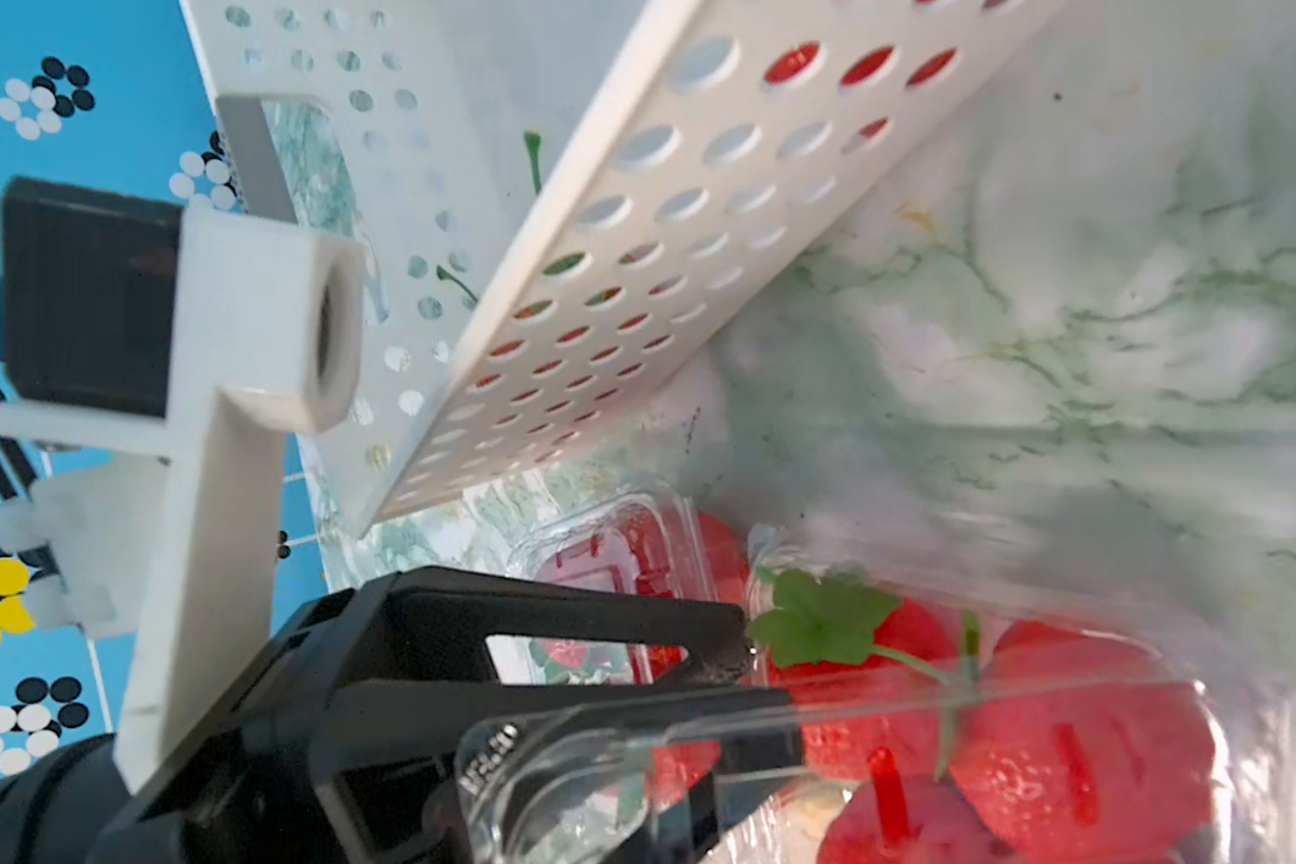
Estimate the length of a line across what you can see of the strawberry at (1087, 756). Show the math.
Real size ≈ 3.5 cm
Edges: (1065, 861), (1114, 638)
Size in the image = sqrt((1114 - 1065)^2 + (861 - 638)^2) = 228 px
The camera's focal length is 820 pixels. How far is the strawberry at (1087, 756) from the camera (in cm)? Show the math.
Depth = focal length * real size / size in the image = 820 * 3.5 / 228 = 12.6 cm
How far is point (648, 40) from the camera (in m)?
0.094
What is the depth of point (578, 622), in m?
0.184
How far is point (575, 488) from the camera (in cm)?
27.1
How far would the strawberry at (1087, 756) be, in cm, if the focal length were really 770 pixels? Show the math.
Depth = focal length * real size / size in the image = 770 * 3.5 / 228 = 11.8 cm
